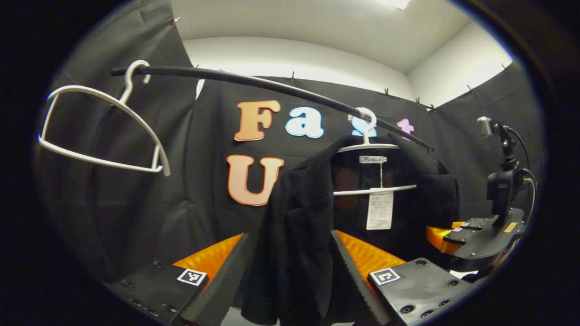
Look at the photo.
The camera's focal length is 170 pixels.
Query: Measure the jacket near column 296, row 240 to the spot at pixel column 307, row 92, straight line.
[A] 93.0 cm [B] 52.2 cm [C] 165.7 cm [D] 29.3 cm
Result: D
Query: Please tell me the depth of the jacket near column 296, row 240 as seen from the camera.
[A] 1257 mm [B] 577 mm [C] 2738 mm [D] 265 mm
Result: D
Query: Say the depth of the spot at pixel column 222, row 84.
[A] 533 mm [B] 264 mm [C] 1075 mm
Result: C
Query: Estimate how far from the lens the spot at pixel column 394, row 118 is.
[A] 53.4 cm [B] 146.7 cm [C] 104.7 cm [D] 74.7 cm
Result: C
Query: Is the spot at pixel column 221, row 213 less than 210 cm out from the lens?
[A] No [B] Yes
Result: B
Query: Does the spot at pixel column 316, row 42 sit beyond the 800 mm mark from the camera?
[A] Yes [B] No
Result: A
